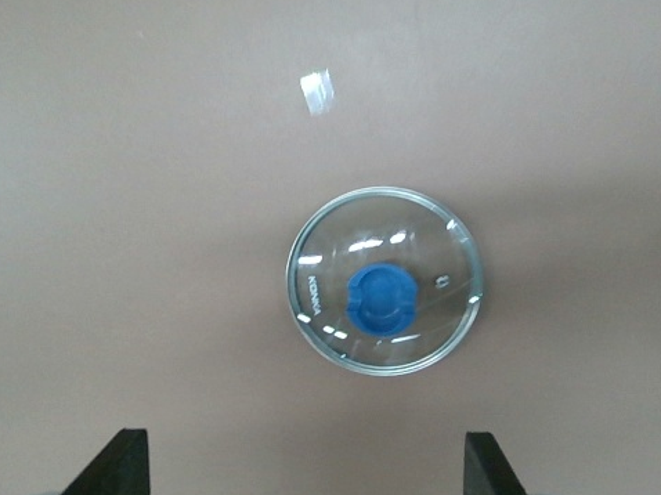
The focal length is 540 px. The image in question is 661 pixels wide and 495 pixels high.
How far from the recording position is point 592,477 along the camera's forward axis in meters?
0.490

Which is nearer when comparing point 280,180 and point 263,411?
point 280,180

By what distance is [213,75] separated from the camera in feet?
1.449

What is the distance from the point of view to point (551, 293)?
1.494 feet

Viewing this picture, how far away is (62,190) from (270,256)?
0.196 m

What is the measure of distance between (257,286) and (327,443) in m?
0.166

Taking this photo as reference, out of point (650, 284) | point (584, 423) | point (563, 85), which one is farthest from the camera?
point (584, 423)

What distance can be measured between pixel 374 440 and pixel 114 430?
0.257 meters

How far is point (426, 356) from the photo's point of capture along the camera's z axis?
480mm

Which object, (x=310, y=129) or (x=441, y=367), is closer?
(x=310, y=129)

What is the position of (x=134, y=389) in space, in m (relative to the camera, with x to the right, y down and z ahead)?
(-0.189, 0.137, 0.523)

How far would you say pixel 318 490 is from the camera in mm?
525

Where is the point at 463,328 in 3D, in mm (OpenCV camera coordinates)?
(117, 71, 468)

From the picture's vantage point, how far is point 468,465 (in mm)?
145

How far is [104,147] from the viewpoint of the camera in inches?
18.43

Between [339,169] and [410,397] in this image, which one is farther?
[410,397]

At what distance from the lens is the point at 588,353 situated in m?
0.464

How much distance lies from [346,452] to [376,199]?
0.802 ft

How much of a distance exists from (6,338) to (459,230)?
17.44 inches

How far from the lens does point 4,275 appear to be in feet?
1.673

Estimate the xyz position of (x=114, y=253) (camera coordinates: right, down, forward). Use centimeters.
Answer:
(-19.7, 0.6, 49.2)

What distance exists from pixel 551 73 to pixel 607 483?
372 mm

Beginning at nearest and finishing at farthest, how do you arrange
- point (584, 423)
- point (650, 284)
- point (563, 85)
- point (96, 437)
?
1. point (563, 85)
2. point (650, 284)
3. point (584, 423)
4. point (96, 437)
